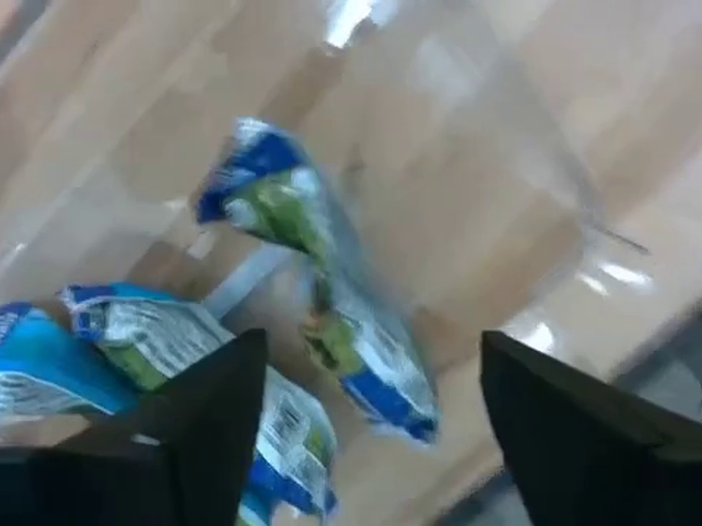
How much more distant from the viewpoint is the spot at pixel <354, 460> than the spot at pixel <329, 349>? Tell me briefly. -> 5.7 cm more distance.
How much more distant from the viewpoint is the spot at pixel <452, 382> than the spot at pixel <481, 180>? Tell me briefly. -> 3.7 cm more distance.
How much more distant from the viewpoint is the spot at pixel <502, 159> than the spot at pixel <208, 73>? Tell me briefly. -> 2.8 cm more distance.
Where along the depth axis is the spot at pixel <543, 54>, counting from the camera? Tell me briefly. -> 15.0 cm or so.
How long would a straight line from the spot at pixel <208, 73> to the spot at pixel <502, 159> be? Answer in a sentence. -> My estimate is 9.8 cm.
